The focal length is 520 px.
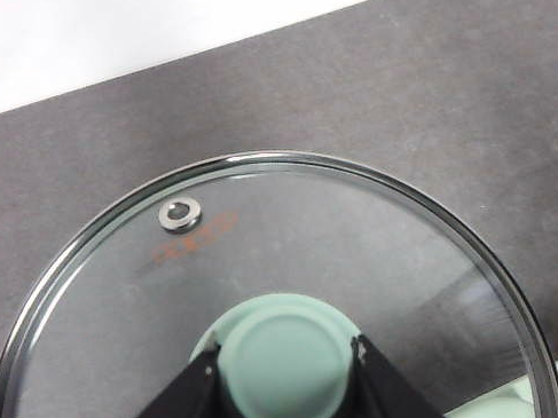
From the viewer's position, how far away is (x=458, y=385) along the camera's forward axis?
1.134ft

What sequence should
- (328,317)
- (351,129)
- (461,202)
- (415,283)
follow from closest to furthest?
(328,317) < (415,283) < (461,202) < (351,129)

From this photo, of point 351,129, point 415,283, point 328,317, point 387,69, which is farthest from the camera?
point 387,69

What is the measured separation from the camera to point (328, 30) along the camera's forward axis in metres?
0.52

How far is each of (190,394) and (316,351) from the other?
2.8 cm

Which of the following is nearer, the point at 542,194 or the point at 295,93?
the point at 542,194

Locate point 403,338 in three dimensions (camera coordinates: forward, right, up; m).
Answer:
(0.364, 0.088, -0.092)

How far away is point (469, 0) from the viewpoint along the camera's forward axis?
1.760 feet

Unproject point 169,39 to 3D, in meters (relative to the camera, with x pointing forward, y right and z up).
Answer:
(0.479, -0.099, 0.152)

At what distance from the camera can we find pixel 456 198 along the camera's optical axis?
1.426 feet

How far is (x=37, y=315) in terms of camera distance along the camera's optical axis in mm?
155

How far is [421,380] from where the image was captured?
0.35 meters

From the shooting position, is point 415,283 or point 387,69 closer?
point 415,283

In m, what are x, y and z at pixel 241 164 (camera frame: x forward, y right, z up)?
(0.176, -0.013, 0.015)

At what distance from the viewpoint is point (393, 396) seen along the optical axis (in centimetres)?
9.0

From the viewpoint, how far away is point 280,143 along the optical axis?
461mm

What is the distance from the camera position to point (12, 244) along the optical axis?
0.41 meters

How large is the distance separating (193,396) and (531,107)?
18.60 inches

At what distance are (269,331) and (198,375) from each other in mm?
17

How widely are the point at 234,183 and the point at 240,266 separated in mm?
28

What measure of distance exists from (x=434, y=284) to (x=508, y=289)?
220 mm

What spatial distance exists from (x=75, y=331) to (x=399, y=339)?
0.26m
